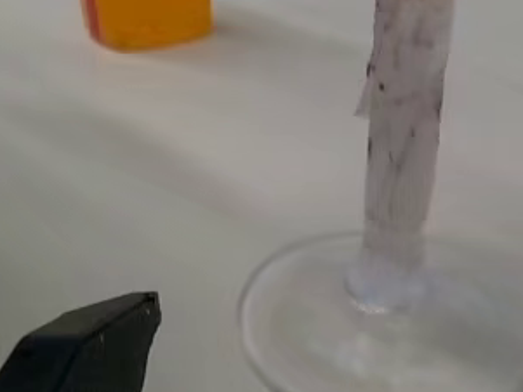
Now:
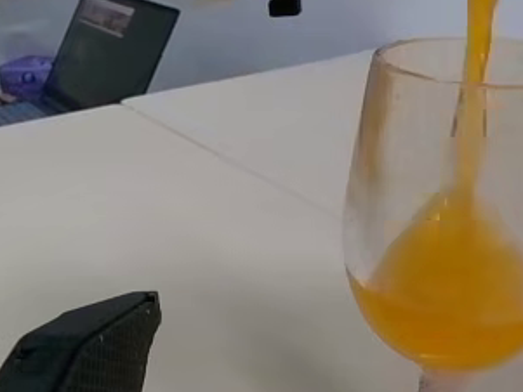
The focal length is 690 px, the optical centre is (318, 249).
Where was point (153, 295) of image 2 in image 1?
on the gripper
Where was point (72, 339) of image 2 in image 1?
on the gripper
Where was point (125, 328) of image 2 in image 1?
on the gripper
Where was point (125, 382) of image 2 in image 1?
on the gripper
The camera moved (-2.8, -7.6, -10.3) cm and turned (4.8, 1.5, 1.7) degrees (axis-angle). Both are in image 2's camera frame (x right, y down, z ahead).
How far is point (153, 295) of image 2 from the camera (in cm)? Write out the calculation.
In image 1: it moves with the camera, so can't triangulate
Depth ≈ 10.2 cm
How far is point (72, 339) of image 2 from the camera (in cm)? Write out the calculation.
In image 1: it moves with the camera, so can't triangulate
Depth ≈ 7.7 cm
